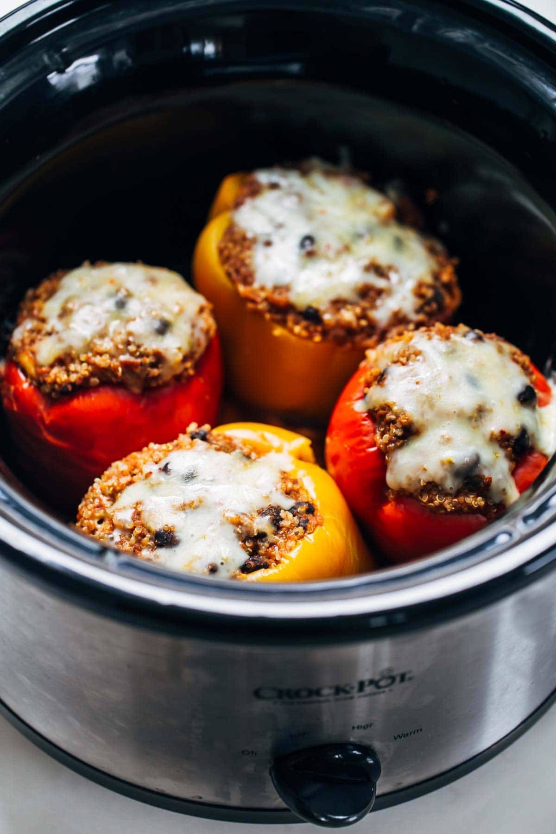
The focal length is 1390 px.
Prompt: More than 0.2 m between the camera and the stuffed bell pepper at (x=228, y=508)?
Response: Yes

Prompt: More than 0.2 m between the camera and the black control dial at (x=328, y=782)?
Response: Yes

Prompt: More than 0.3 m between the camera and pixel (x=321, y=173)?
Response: Yes

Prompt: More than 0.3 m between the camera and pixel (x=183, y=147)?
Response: Yes

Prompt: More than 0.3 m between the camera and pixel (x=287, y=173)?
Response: Yes

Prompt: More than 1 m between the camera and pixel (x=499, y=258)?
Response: No

